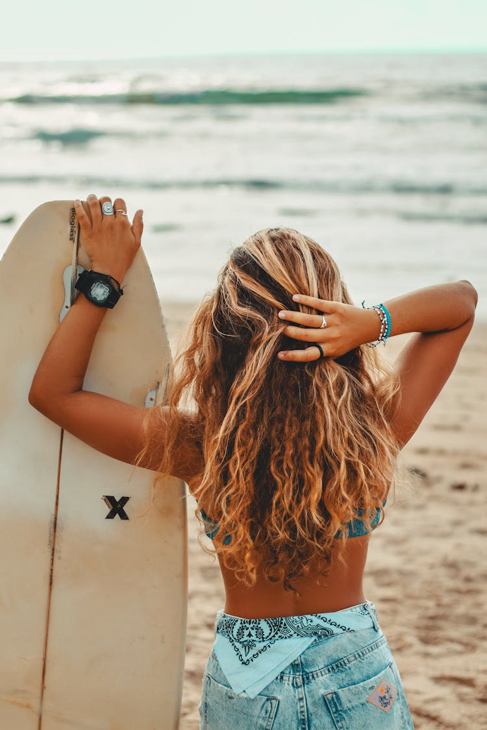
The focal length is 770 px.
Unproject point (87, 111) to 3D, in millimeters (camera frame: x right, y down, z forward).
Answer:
(-5205, -8462, 25500)

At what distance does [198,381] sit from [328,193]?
41.1 ft

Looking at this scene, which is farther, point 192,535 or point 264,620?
point 192,535

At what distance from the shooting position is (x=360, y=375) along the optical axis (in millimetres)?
1611

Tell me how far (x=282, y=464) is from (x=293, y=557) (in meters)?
0.18

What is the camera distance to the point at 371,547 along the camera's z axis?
12.3 ft

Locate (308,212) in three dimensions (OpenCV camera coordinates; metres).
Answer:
(1.01, -2.40, 12.01)

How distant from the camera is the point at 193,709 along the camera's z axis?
268 centimetres

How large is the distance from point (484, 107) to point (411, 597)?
72.6ft

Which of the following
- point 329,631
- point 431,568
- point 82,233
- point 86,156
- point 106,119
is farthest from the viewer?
point 106,119

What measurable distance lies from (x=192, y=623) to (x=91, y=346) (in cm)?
177

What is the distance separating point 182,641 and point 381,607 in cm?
136

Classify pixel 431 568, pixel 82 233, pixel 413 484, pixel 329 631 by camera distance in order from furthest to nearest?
1. pixel 413 484
2. pixel 431 568
3. pixel 82 233
4. pixel 329 631

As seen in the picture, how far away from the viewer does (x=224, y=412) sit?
1.50 m

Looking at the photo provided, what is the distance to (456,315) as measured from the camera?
5.77ft

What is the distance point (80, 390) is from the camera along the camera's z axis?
1.70m

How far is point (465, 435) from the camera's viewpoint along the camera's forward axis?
495cm

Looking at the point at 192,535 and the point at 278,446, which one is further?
the point at 192,535

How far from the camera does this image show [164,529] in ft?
6.91

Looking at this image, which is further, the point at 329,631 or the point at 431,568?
the point at 431,568

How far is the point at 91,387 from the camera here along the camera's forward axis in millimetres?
2062

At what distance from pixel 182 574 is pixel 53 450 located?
1.63 feet

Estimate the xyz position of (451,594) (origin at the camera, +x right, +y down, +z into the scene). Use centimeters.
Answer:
(90, 99, 331)
